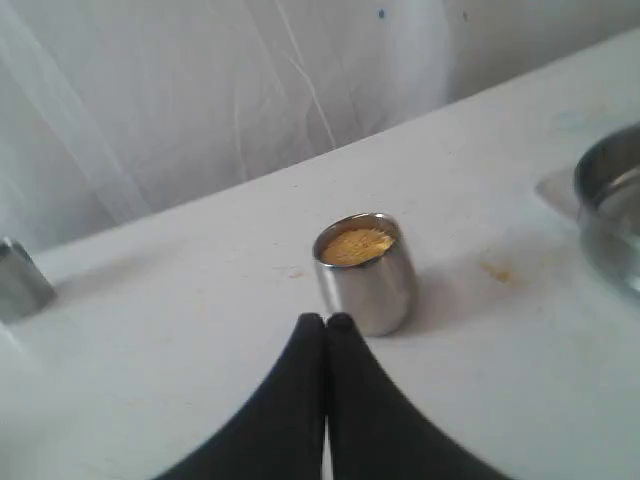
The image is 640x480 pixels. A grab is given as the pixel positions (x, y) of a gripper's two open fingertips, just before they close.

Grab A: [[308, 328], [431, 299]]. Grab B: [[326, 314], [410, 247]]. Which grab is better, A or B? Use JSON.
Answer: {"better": "B", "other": "slips"}

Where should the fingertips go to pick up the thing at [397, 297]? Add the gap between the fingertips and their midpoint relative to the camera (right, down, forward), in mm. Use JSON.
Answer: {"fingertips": [[312, 297], [423, 257]], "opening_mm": 90, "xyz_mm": [37, 45, 374]}

